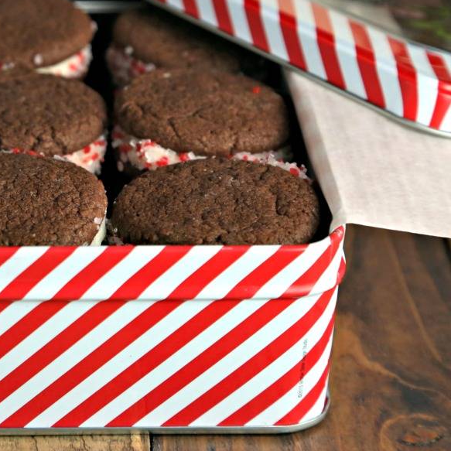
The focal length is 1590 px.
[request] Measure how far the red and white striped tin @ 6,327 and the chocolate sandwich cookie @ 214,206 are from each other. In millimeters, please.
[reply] 75 mm
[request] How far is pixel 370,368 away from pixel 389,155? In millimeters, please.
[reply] 66 mm
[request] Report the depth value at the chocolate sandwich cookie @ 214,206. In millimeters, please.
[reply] 465 mm
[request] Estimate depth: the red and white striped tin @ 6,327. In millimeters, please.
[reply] 435 mm
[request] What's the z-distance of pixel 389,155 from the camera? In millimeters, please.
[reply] 481 mm
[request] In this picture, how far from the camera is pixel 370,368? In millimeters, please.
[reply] 487 mm
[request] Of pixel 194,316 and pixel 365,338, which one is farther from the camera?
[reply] Pixel 365,338
